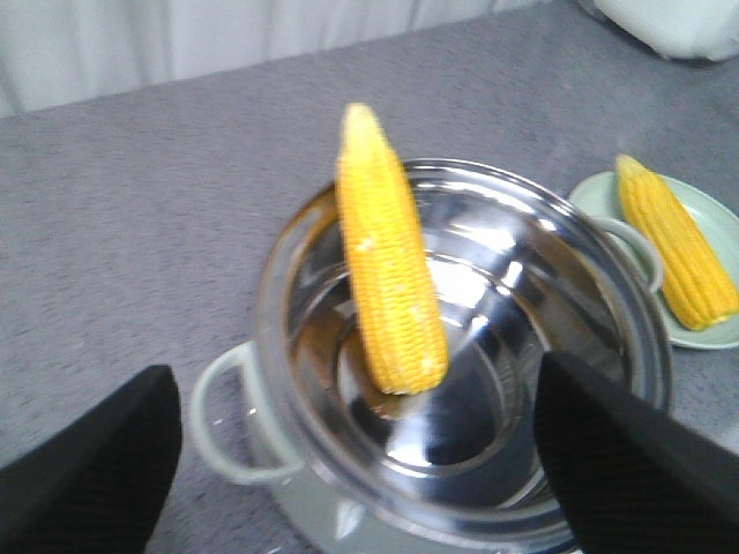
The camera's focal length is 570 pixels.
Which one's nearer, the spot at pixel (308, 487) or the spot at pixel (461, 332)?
the spot at pixel (308, 487)
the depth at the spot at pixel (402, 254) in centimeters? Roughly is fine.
34 centimetres
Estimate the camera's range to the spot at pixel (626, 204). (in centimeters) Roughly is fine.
54 centimetres
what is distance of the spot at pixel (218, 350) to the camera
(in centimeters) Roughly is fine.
43 centimetres
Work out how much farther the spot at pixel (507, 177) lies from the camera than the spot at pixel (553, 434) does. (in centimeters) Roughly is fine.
29 centimetres
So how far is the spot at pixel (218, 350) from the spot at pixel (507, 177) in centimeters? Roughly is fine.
24 centimetres
